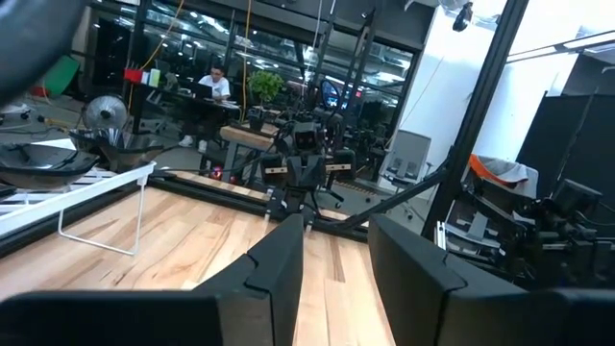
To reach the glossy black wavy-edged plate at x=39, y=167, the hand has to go left.
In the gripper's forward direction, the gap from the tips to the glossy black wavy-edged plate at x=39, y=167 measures 200mm.
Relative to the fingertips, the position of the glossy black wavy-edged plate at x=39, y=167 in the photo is higher.
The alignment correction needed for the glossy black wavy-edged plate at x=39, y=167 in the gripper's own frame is 286mm to the left and 43mm down.
